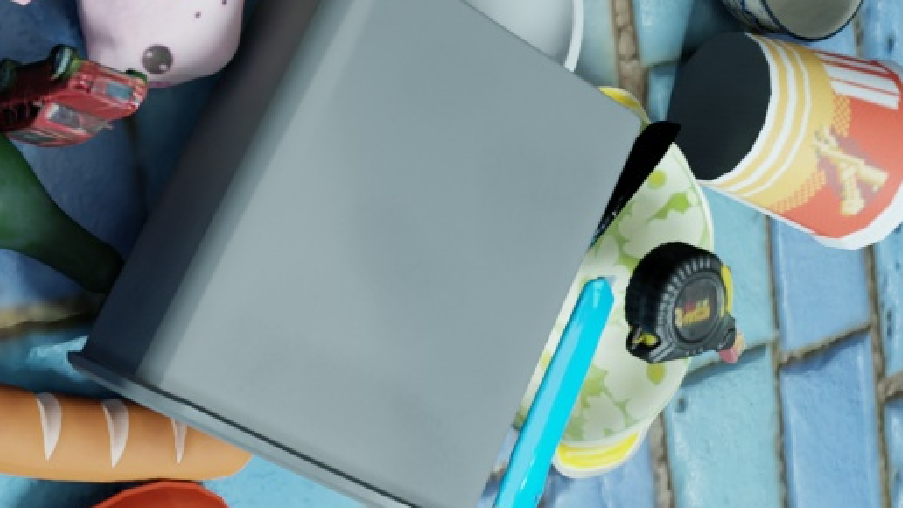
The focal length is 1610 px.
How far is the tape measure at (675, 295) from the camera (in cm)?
90.4
